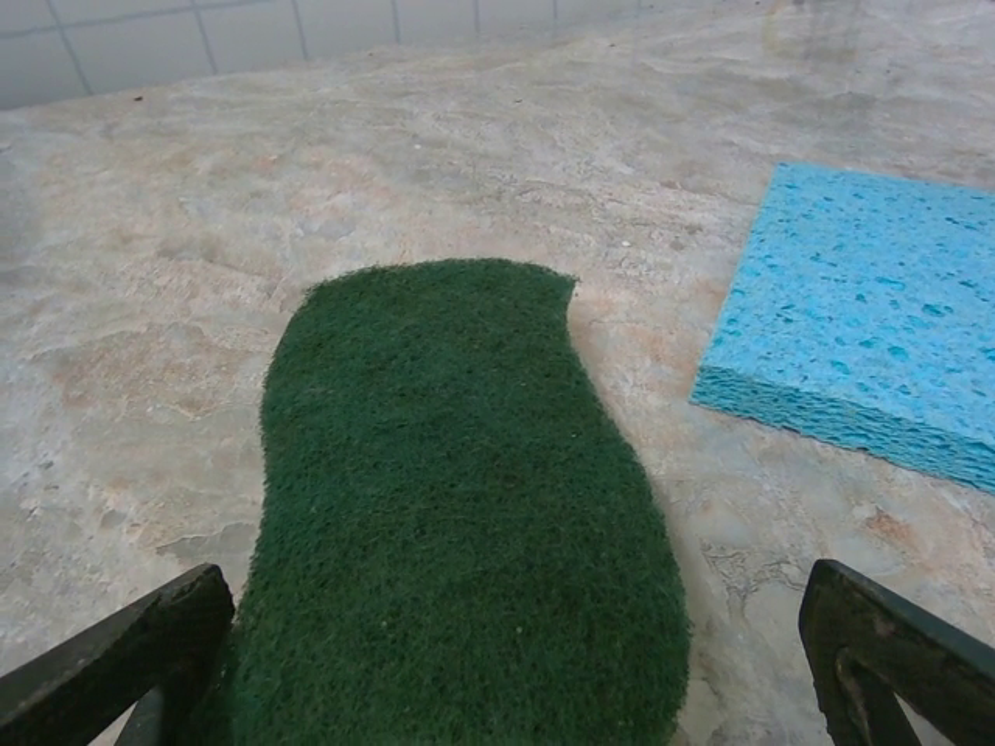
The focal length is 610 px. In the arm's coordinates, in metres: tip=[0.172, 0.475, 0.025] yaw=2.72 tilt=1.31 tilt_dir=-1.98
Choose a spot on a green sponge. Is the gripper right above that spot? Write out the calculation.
Green sponge: pixel (464, 578)
Where the gripper would land: (516, 596)
Gap right in the image ~ -0.008 m
Gap up in the image ~ -0.001 m
Image right, in the arm's axes = (cos(yaw), sin(yaw)) = (cos(2.72), sin(2.72)) = (-0.912, 0.409)
Image up, in the arm's axes = (-sin(yaw), cos(yaw)) = (-0.409, -0.912)
Move = gap right * image right + gap up * image up = -0.008 * (-0.912, 0.409) + (-0.001) * (-0.409, -0.912) = (0.008, -0.002) m
Target = tip + move = (0.172, 0.475) + (0.008, -0.002) = (0.180, 0.473) m
Length of the move = sqrt(0.008**2 + (-0.002)**2) = 0.008 m
Lined up (within 0.02 m)? 0.008 < 0.02, so yes
